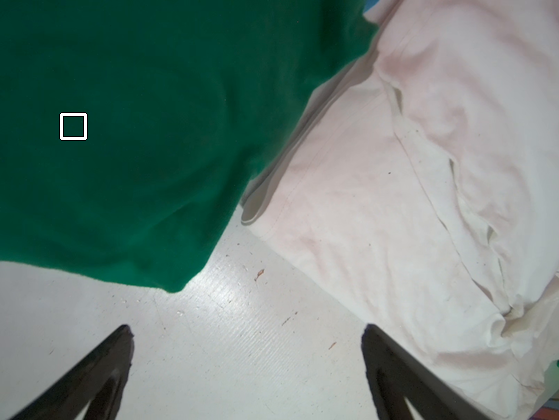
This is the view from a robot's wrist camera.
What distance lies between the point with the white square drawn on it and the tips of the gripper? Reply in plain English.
3.9 inches.
